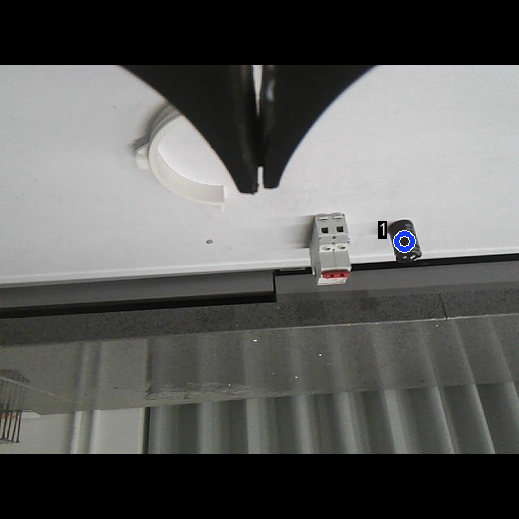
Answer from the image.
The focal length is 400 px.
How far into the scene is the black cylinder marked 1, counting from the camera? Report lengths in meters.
Depth: 0.484 m.
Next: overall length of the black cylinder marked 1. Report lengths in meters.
Somewhere around 0.053 m.
